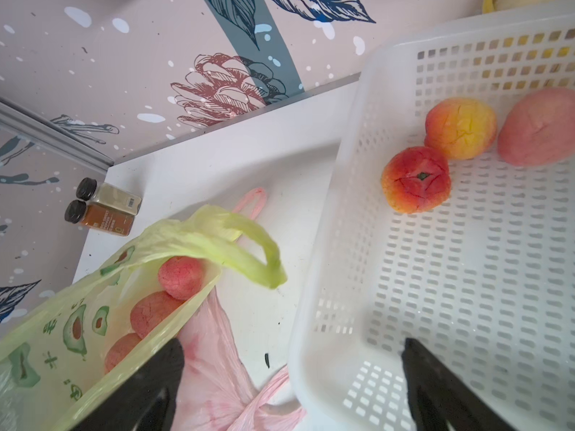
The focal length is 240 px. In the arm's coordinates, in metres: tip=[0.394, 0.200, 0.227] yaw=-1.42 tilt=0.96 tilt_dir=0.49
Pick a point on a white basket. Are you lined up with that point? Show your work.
White basket: at (502, 276)
Spot straight below the gripper: (374, 336)
Offset right in the image ≈ 0.128 m
Offset up in the image ≈ 0.052 m
Image right, in the arm's axes = (cos(yaw), sin(yaw)) = (cos(-1.42), sin(-1.42)) = (0.150, -0.989)
Image up, in the arm's axes = (-sin(yaw), cos(yaw)) = (0.989, 0.150)
Move = offset right × image right + offset up × image up = 0.128 × (0.150, -0.989) + 0.052 × (0.989, 0.150) = (0.071, -0.119) m
Target = tip + move = (0.394, 0.200) + (0.071, -0.119) = (0.465, 0.081) m
Distance to move = √(0.071² + (-0.119)²) = 0.139 m
Lined up (within 0.02 m)? 0.139 ≥ 0.02, so no
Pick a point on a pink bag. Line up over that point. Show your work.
Pink bag: at (220, 403)
Spot straight below the gripper: (374, 336)
Offset right in the image ≈ -0.210 m
Offset up in the image ≈ -0.079 m
Image right, in the arm's axes = (cos(yaw), sin(yaw)) = (cos(-1.42), sin(-1.42)) = (0.150, -0.989)
Image up, in the arm's axes = (-sin(yaw), cos(yaw)) = (0.989, 0.150)
Move = offset right × image right + offset up × image up = -0.210 × (0.150, -0.989) + (-0.079) × (0.989, 0.150) = (-0.110, 0.196) m
Target = tip + move = (0.394, 0.200) + (-0.110, 0.196) = (0.284, 0.396) m
Distance to move = √((-0.110)² + 0.196²) = 0.225 m
Lined up already (within 0.02 m)? 0.225 ≥ 0.02, so no
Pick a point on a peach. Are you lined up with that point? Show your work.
Peach: at (461, 120)
Spot straight below the gripper: (374, 336)
Offset right in the image ≈ 0.117 m
Offset up in the image ≈ 0.185 m
Image right, in the arm's axes = (cos(yaw), sin(yaw)) = (cos(-1.42), sin(-1.42)) = (0.150, -0.989)
Image up, in the arm's axes = (-sin(yaw), cos(yaw)) = (0.989, 0.150)
Move = offset right × image right + offset up × image up = 0.117 × (0.150, -0.989) + 0.185 × (0.989, 0.150) = (0.201, -0.088) m
Target = tip + move = (0.394, 0.200) + (0.201, -0.088) = (0.595, 0.112) m
Distance to move = √(0.201² + (-0.088)²) = 0.219 m
Lined up (within 0.02 m)? 0.219 ≥ 0.02, so no
